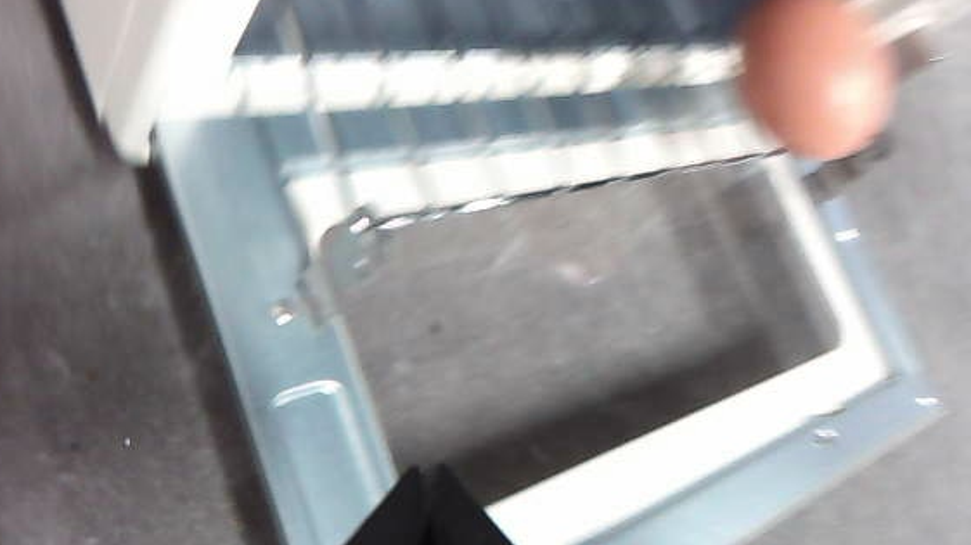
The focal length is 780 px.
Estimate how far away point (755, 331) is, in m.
0.362
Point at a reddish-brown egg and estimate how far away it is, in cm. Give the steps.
Location: (819, 64)
Edges: (751, 6), (877, 132)
Apparent size = √((877 - 751)² + (132 - 6)²) = 178 px
Real size ≈ 6.6 cm
Depth = focal length × real size / apparent size = 780 × 6.6 / 178 = 28.9 cm
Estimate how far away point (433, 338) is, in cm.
27.3
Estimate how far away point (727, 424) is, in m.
0.275
